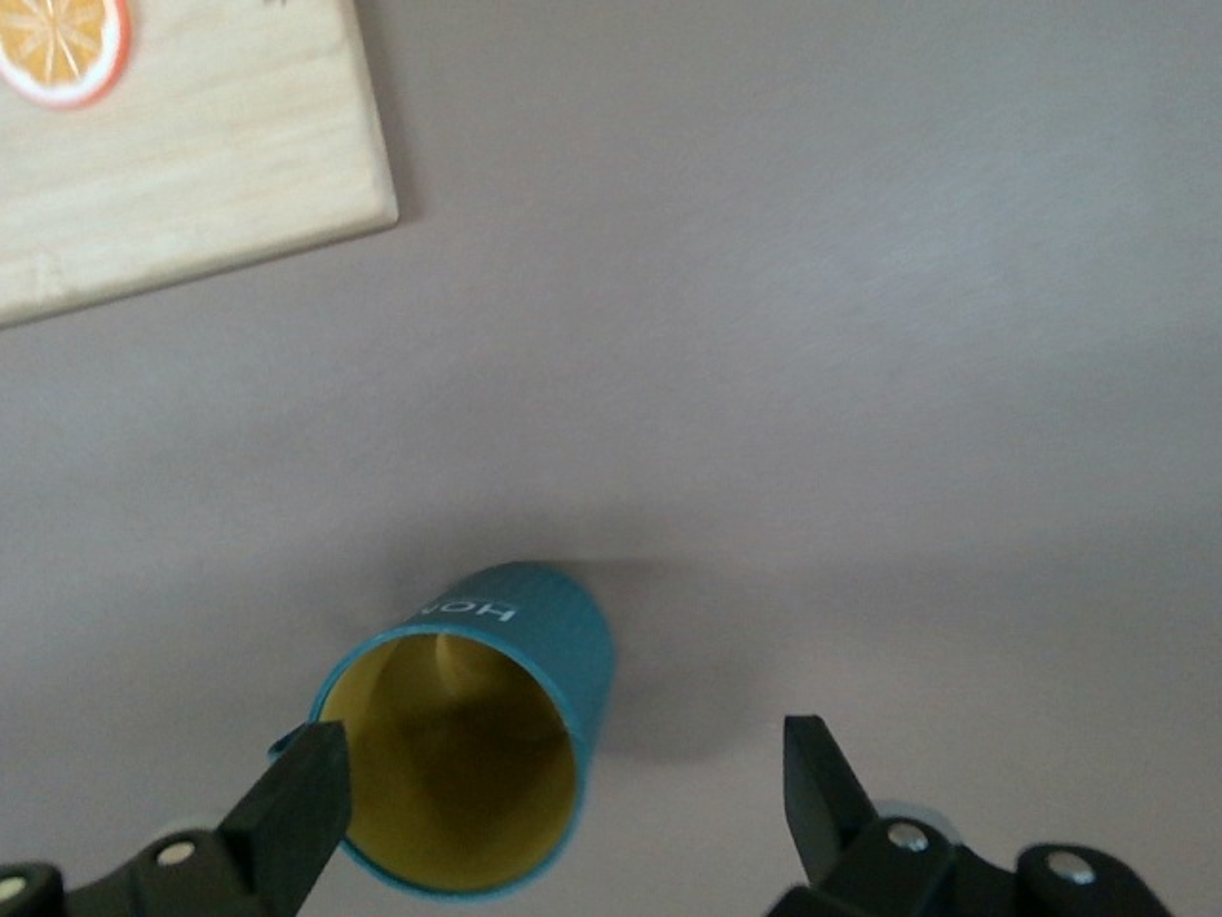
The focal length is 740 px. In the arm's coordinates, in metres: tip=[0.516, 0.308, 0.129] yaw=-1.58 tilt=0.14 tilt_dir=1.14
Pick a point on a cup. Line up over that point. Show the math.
Cup: pixel (466, 755)
Going straight down, the gripper lands at: (626, 596)
Offset right in the picture ≈ -0.058 m
Offset up in the picture ≈ -0.056 m
Picture right, in the arm's axes = (cos(yaw), sin(yaw)) = (cos(-1.58), sin(-1.58)) = (-0.009, -1.000)
Picture up, in the arm's axes = (-sin(yaw), cos(yaw)) = (1.000, -0.009)
Move = offset right * picture right + offset up * picture up = -0.058 * (-0.009, -1.000) + (-0.056) * (1.000, -0.009) = (-0.055, 0.059) m
Goal = tip + move = (0.516, 0.308) + (-0.055, 0.059) = (0.461, 0.367) m
Length of the move = sqrt((-0.055)^2 + 0.059^2) = 0.081 m
Lined up before the move (within 0.02 m)? 0.081 >= 0.02, so no
